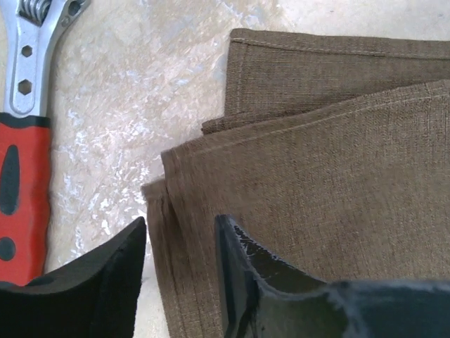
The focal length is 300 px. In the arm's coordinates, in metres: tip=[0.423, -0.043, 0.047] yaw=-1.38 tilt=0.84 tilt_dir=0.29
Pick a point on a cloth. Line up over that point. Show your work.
Cloth: at (342, 160)
Where the gripper would land: (191, 215)
Error right in the image ~ 0.084 m
Error up in the image ~ 0.033 m
Image right, in the arm's axes = (cos(yaw), sin(yaw)) = (cos(-1.38), sin(-1.38)) = (0.190, -0.982)
Image up, in the arm's axes = (-sin(yaw), cos(yaw)) = (0.982, 0.190)
Move = error right * image right + error up * image up = 0.084 * (0.190, -0.982) + 0.033 * (0.982, 0.190) = (0.048, -0.076) m
Target = tip + move = (0.423, -0.043) + (0.048, -0.076) = (0.471, -0.119) m
Length of the move = sqrt(0.048**2 + (-0.076)**2) = 0.090 m
Lined up before the move (within 0.02 m)? 0.090 >= 0.02, so no
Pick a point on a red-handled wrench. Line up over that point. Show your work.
Red-handled wrench: at (37, 19)
Where the gripper would land: (191, 215)
Error right in the image ~ -0.088 m
Error up in the image ~ 0.113 m
Image right, in the arm's axes = (cos(yaw), sin(yaw)) = (cos(-1.38), sin(-1.38)) = (0.190, -0.982)
Image up, in the arm's axes = (-sin(yaw), cos(yaw)) = (0.982, 0.190)
Move = error right * image right + error up * image up = -0.088 * (0.190, -0.982) + 0.113 * (0.982, 0.190) = (0.094, 0.108) m
Target = tip + move = (0.423, -0.043) + (0.094, 0.108) = (0.517, 0.065) m
Length of the move = sqrt(0.094**2 + 0.108**2) = 0.143 m
Lined up before the move (within 0.02 m)? 0.143 >= 0.02, so no
